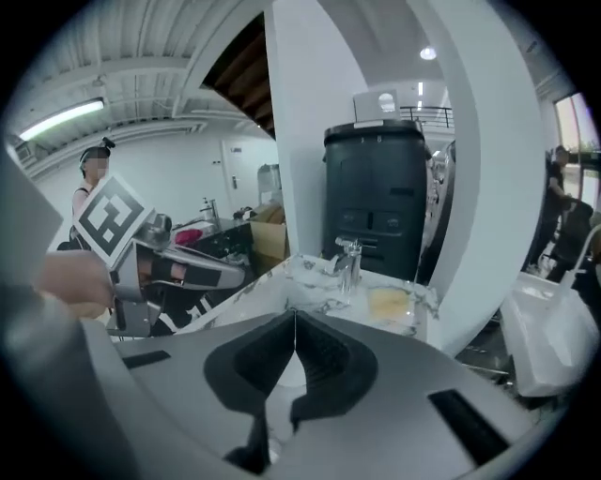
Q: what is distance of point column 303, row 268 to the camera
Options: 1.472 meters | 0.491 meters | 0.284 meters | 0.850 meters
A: 0.491 meters
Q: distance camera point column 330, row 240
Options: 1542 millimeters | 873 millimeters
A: 873 millimeters
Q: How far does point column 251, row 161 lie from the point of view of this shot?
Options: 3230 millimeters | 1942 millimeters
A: 3230 millimeters
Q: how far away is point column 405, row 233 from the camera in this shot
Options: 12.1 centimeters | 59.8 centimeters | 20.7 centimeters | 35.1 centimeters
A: 59.8 centimeters
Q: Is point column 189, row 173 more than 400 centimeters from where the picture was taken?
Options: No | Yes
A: No
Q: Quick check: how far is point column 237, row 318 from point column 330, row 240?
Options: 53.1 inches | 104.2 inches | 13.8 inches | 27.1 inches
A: 27.1 inches
